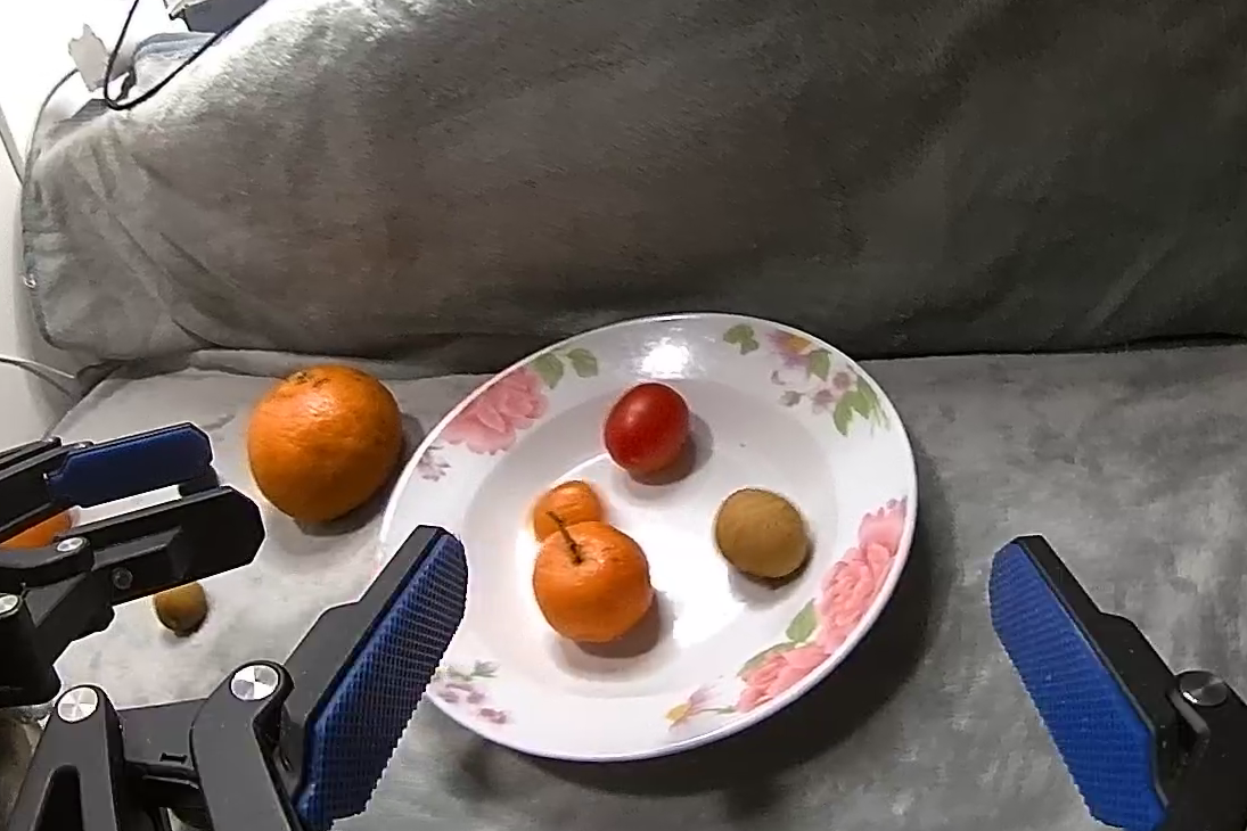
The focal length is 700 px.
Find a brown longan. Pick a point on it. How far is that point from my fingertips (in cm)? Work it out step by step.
Where the fingertips would meet: at (728, 539), depth ≈ 12.9 cm
Brown longan: at (762, 534), depth ≈ 20.3 cm
Ahead = object depth - fingertip depth = 20.3 - 12.9 = 7.4 cm
Right of the fingertips ≈ 1.1 cm
Down from the fingertips ≈ 1.9 cm
Straight-line distance = √(ahead² + right² + down²) = √(7.4² + 1.1² + 1.9²) = 7.7 cm
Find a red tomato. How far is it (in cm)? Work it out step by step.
Position in the image: (648, 428)
Opposite edges: (614, 461), (679, 396)
Span in the image = √((679 - 614)² + (461 - 396)²) = 92 px
True span ≈ 3.3 cm
Distance = focal length × true span / span in the image = 700 × 3.3 / 92 = 25.1 cm
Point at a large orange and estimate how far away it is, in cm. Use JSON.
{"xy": [323, 439], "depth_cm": 24.6}
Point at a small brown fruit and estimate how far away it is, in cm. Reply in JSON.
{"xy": [181, 608], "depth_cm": 22.0}
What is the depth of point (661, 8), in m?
0.216
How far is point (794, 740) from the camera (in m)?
0.170
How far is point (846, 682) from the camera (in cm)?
18.2
